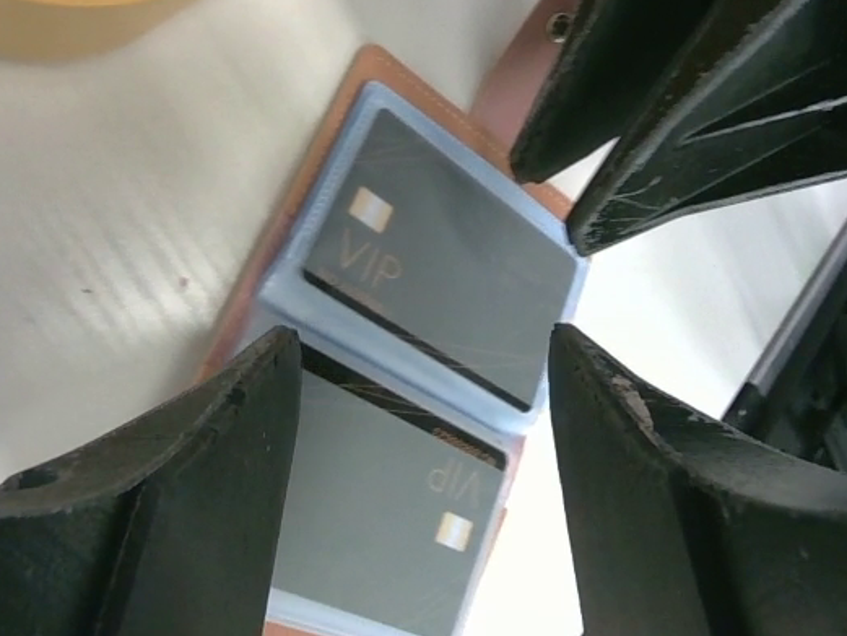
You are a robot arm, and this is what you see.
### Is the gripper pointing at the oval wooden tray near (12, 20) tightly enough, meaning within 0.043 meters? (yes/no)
no

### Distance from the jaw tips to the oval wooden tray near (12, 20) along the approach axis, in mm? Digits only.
31

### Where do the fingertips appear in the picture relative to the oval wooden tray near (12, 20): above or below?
below

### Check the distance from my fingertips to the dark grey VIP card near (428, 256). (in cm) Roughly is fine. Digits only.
5

